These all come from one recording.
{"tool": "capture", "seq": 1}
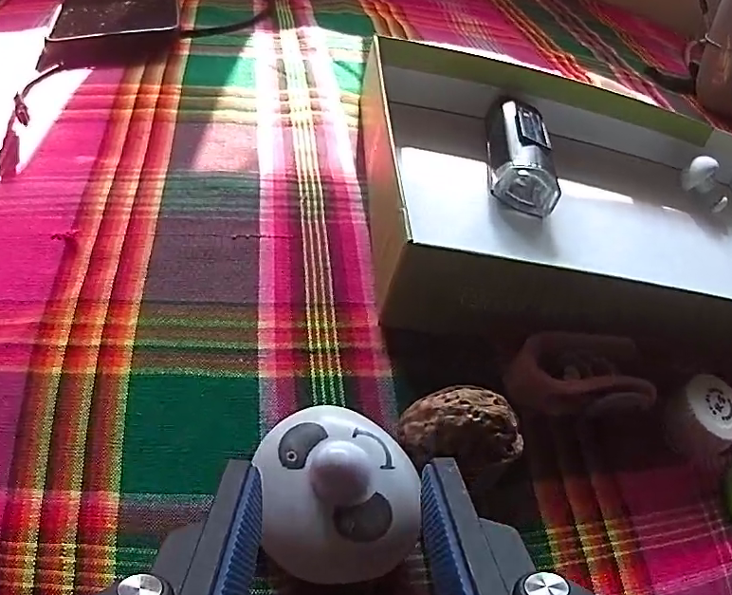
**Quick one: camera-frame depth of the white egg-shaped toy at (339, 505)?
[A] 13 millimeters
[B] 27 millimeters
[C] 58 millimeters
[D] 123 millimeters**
D

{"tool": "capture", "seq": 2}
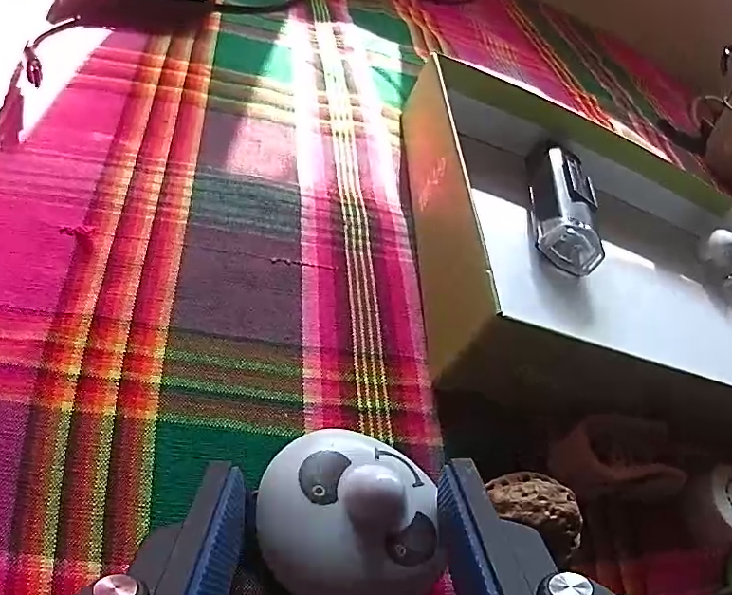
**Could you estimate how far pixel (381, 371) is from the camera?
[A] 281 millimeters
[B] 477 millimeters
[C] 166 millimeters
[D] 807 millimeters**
C

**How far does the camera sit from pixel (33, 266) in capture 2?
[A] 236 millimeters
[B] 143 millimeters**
B

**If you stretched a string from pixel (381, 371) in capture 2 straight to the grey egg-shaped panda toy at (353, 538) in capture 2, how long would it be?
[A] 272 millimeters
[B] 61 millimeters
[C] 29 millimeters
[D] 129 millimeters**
B

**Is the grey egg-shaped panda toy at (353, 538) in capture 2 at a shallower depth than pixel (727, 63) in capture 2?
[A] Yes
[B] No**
A

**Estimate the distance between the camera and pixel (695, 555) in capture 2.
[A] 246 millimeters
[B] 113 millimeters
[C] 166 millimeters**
C

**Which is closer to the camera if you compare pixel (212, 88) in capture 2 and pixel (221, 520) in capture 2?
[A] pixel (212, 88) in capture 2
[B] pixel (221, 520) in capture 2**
B

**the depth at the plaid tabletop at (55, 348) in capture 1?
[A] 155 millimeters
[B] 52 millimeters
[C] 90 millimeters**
A

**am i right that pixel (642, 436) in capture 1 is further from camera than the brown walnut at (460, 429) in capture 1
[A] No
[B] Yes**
B

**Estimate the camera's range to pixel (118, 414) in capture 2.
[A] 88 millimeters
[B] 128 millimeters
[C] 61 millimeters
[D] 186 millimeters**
B

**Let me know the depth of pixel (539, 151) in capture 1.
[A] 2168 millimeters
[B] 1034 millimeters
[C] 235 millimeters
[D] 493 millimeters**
C

